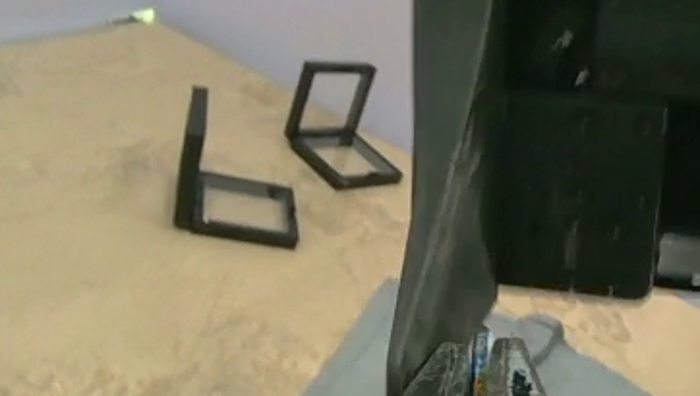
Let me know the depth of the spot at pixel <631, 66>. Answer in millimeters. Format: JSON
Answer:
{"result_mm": 182}
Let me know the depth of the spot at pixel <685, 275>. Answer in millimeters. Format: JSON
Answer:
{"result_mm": 196}
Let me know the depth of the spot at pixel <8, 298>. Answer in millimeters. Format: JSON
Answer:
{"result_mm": 472}
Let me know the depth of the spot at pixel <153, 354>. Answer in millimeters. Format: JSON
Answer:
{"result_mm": 463}
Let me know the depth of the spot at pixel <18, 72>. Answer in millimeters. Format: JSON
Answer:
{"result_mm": 691}
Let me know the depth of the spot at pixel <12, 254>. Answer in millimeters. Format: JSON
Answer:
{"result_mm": 505}
